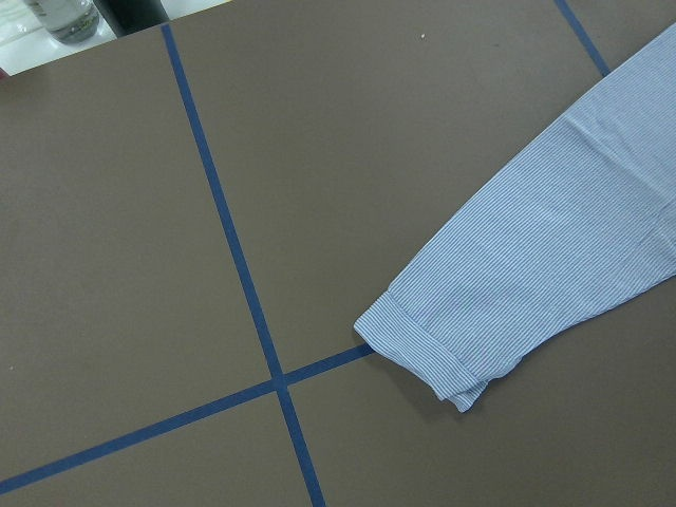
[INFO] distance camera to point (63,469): 402mm
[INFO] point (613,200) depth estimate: 449mm
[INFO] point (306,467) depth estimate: 395mm
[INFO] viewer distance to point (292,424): 405mm
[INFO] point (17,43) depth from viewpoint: 634mm
